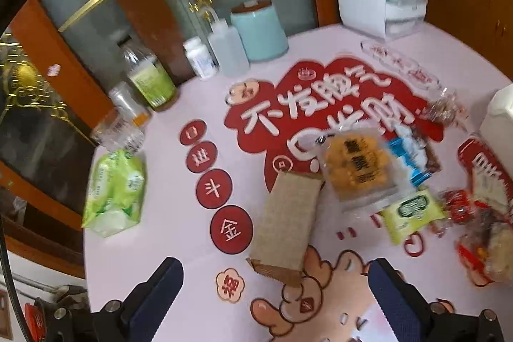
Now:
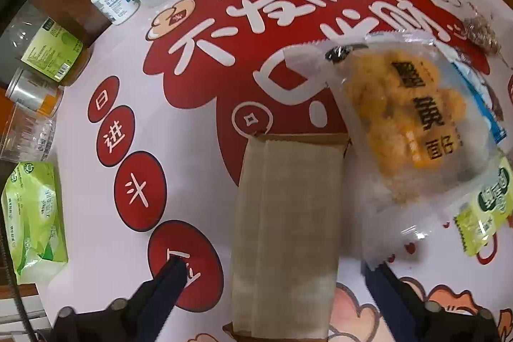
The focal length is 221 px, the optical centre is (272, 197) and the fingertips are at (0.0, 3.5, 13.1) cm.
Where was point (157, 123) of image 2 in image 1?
[231, 157]
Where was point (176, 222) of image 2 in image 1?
[233, 206]
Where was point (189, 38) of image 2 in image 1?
[254, 112]
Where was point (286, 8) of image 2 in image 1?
[311, 103]
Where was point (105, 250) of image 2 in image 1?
[178, 217]
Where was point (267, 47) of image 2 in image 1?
[296, 127]
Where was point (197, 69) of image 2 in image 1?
[258, 133]
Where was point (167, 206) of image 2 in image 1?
[230, 198]
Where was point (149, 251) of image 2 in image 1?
[213, 219]
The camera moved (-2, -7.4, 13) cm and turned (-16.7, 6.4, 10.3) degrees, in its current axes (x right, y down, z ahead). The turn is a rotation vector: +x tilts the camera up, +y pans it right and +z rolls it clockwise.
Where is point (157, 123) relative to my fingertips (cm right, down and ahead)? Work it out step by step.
Same point in image 1: (231, 157)
Lens distortion: too large to triangulate
Estimated depth ≈ 15.0 cm
Right of the camera ≈ -9.1 cm
Down from the camera ≈ -5.8 cm
Offset = (right, down, depth) − fingertips = (-9.1, -5.8, 15.0) − (0.0, 3.5, 13.1) = (-9.1, -9.3, 1.9) cm
Between the fingers? no
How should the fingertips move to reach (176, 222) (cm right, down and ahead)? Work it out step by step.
Same point in image 1: (233, 206)
Lens distortion: small
With the camera's turn undone = (233, 206) rotated by (16.7, -6.4, -10.3) degrees = (202, 150)
Disparity in y = 150 − 222 = -72 px
Pixels from centre = 150 − 197 = -47 px
Depth = (focal length × move down − pixels from centre × move ahead) ÷ disparity = (221 × (-7.4) − (-47) × 13) ÷ (-72) = (-1635.4 − (-611)) ÷ (-72) = -1024.4 ÷ (-72) = 14.2 cm
Right of the camera ≈ -6.7 cm
Down from the camera ≈ 1.7 cm
Offset = (right, down, depth) − fingertips = (-6.7, 1.7, 14.2) − (0.0, 3.5, 13.1) = (-6.7, -1.8, 1.1) cm
Between the fingers? no
